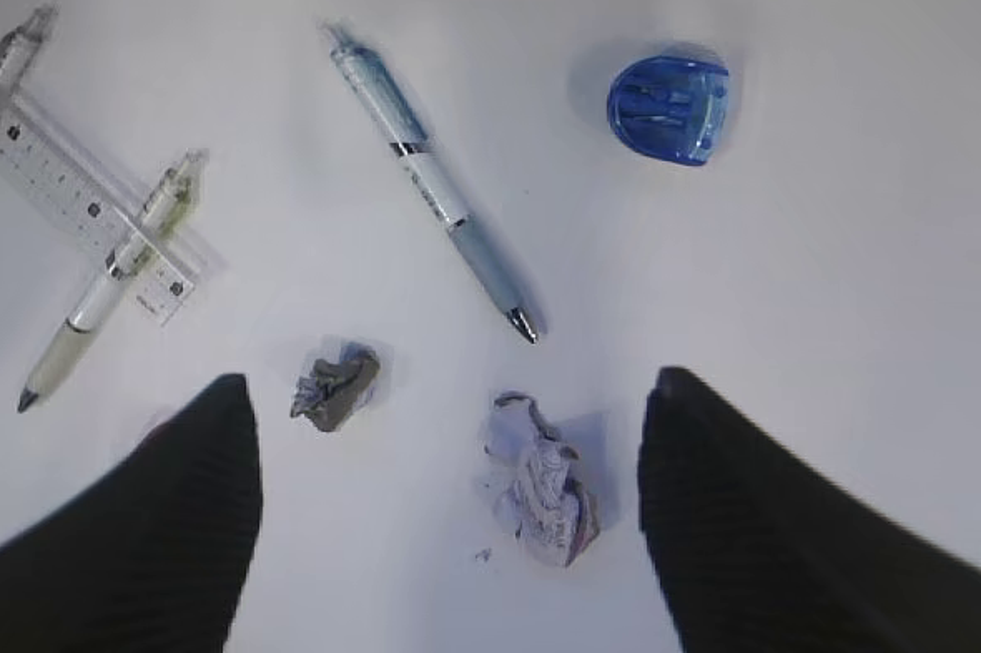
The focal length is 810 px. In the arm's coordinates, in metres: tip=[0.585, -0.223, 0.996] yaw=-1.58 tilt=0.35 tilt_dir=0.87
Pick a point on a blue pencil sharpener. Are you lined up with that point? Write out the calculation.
Blue pencil sharpener: at (669, 100)
Going straight down, the gripper lands at: (575, 183)
Error right in the picture: about 0.033 m
Error up in the picture: about 0.032 m
Picture right, in the arm's axes = (cos(yaw), sin(yaw)) = (cos(-1.58), sin(-1.58)) = (-0.009, -1.000)
Picture up, in the arm's axes = (-sin(yaw), cos(yaw)) = (1.000, -0.009)
Move = error right * picture right + error up * picture up = 0.033 * (-0.009, -1.000) + 0.032 * (1.000, -0.009) = (0.032, -0.033) m
New position = tip + move = (0.585, -0.223) + (0.032, -0.033) = (0.617, -0.256) m
Length of the move = sqrt(0.032^2 + (-0.033)^2) = 0.046 m
Lined up (within 0.02 m)? 0.046 >= 0.02, so no
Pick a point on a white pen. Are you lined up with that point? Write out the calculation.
White pen: at (170, 200)
Going straight down, the gripper lands at: (575, 183)
Error right in the picture: about -0.169 m
Error up in the picture: about -0.013 m
Picture right, in the arm's axes = (cos(yaw), sin(yaw)) = (cos(-1.58), sin(-1.58)) = (-0.009, -1.000)
Picture up, in the arm's axes = (-sin(yaw), cos(yaw)) = (1.000, -0.009)
Move = error right * picture right + error up * picture up = -0.169 * (-0.009, -1.000) + (-0.013) * (1.000, -0.009) = (-0.011, 0.169) m
New position = tip + move = (0.585, -0.223) + (-0.011, 0.169) = (0.574, -0.054) m
Length of the move = sqrt((-0.011)^2 + 0.169^2) = 0.169 m
Lined up (within 0.02 m)? 0.169 >= 0.02, so no
